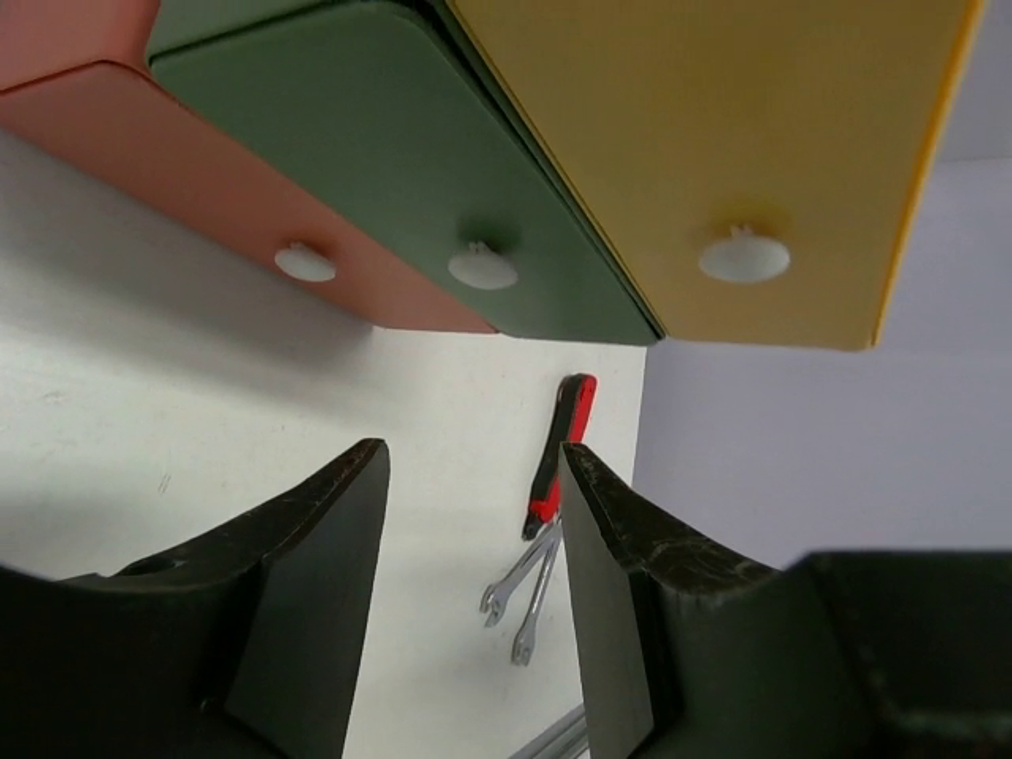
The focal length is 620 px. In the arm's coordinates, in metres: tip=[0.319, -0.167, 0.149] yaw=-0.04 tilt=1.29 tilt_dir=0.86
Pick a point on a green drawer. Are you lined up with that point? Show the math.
Green drawer: pixel (350, 95)
Going straight down, the gripper lands at: (123, 428)
Offset right in the picture ≈ -0.033 m (measured parallel to the ground, though from here the point appears right of the landing spot)
Offset up in the picture ≈ 0.074 m
Picture right, in the arm's axes = (cos(yaw), sin(yaw)) = (cos(-0.04), sin(-0.04)) = (0.999, -0.040)
Picture up, in the arm's axes = (-sin(yaw), cos(yaw)) = (0.040, 0.999)
Move = offset right × picture right + offset up × picture up = -0.033 × (0.999, -0.040) + 0.074 × (0.040, 0.999) = (-0.030, 0.075) m
Target = tip + move = (0.319, -0.167) + (-0.030, 0.075) = (0.289, -0.092) m
Distance to move = √((-0.030)² + 0.075²) = 0.081 m
Lined up (within 0.02 m)? 0.081 ≥ 0.02, so no
